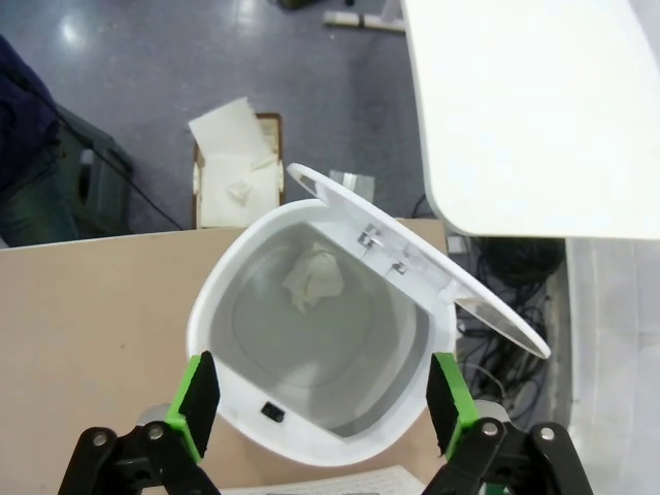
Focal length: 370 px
| measured distance point (388, 124) to the white bin at pixel (309, 352) | 46.8 inches |
| point (649, 250) to point (118, 174) straight line | 66.6 inches |
| point (402, 354) depth from viewpoint | 8.9 inches |
| point (551, 218) compared to the white bin at pixel (309, 352), nearer | the white bin at pixel (309, 352) |
| less depth (point (499, 109) vs point (118, 174)) | point (499, 109) |
| camera proximity point (649, 250) vs point (388, 124) | point (649, 250) |
| depth reading for point (136, 109) | 44.2 inches |
